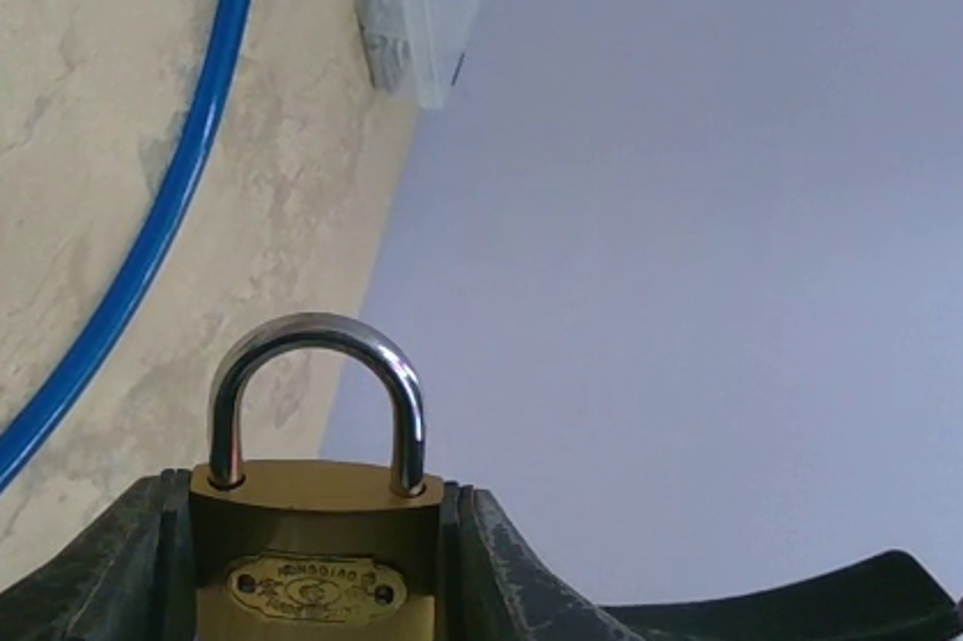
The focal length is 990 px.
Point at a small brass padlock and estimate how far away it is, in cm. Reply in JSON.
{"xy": [313, 531], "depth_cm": 13.5}
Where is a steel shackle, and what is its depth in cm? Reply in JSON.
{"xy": [355, 336], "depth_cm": 13.3}
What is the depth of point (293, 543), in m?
0.14
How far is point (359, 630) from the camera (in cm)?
13.4
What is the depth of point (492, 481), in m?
0.73
